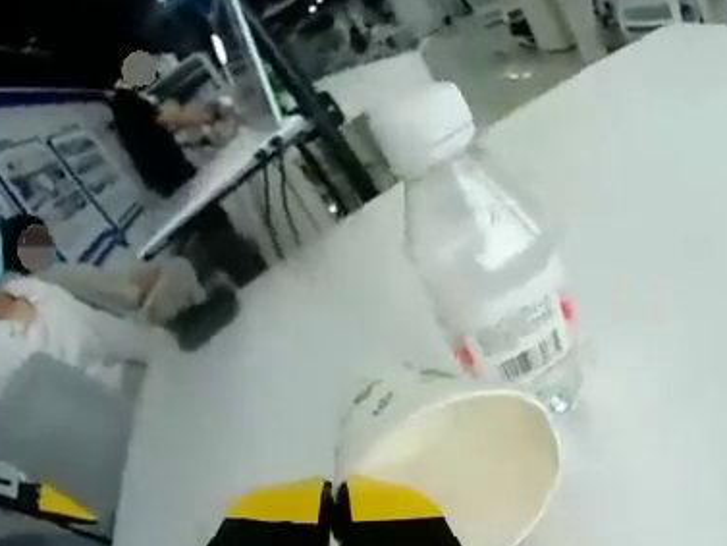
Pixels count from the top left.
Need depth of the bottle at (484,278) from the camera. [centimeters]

about 13.2 cm

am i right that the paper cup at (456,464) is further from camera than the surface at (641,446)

no

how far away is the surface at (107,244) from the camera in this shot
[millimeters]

about 2872 mm

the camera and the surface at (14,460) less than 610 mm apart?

yes

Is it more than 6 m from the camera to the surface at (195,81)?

no

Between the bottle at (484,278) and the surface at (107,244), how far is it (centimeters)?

about 348.4 cm

